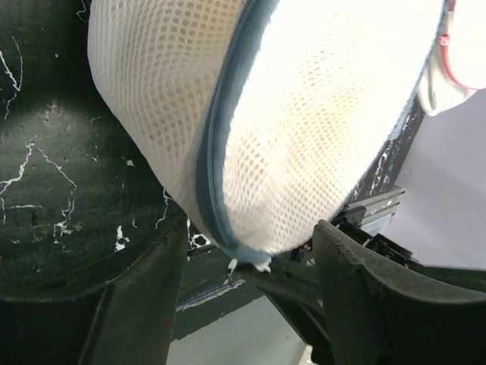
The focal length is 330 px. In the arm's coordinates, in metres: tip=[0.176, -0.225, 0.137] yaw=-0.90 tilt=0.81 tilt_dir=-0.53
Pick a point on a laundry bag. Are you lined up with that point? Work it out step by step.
Laundry bag: at (303, 129)
Where the gripper would land if lowered straight down: (248, 224)
Gap right in the picture ≈ 0.046 m
Gap up in the picture ≈ 0.030 m
Picture right, in the arm's axes = (cos(yaw), sin(yaw)) = (cos(-0.90), sin(-0.90)) = (0.622, -0.783)
Picture up, in the arm's axes = (-sin(yaw), cos(yaw)) = (0.783, 0.622)
Move = gap right × picture right + gap up × picture up = 0.046 × (0.622, -0.783) + 0.030 × (0.783, 0.622) = (0.052, -0.017) m
Target = tip + move = (0.176, -0.225) + (0.052, -0.017) = (0.228, -0.242) m
Distance to move = √(0.052² + (-0.017)²) = 0.055 m
Lined up (within 0.02 m)? 0.055 ≥ 0.02, so no
